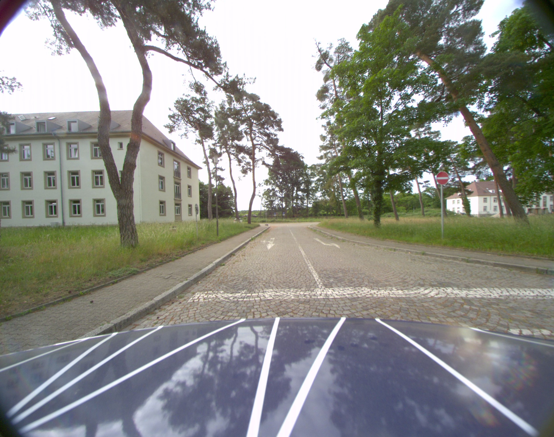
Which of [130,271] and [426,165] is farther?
[426,165]

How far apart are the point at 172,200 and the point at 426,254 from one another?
31902mm

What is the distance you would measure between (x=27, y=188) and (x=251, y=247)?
32688mm

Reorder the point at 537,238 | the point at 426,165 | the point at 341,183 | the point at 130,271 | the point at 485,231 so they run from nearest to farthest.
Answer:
the point at 130,271
the point at 537,238
the point at 485,231
the point at 426,165
the point at 341,183

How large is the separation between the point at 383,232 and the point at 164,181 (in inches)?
1138

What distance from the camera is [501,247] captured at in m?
6.99

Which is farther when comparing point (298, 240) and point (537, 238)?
point (298, 240)

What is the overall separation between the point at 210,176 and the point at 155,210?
11876mm

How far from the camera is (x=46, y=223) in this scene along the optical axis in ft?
78.9

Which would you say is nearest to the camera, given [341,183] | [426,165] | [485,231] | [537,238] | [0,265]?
[0,265]

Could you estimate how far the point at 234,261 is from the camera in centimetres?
768

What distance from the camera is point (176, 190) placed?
104 feet

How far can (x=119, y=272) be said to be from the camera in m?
5.36

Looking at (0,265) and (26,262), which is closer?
(0,265)

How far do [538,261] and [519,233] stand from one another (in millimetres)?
1700

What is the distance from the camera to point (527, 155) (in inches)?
628

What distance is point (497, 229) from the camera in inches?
289

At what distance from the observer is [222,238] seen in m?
12.6

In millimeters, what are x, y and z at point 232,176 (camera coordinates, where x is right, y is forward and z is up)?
(-8451, 35617, 8070)

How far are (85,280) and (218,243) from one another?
6964mm

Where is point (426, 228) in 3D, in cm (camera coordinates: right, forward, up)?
(763, 997, -39)

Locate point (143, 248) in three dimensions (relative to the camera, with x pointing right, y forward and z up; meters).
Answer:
(-4.80, 6.96, -0.98)

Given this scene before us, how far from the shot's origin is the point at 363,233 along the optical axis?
1401cm
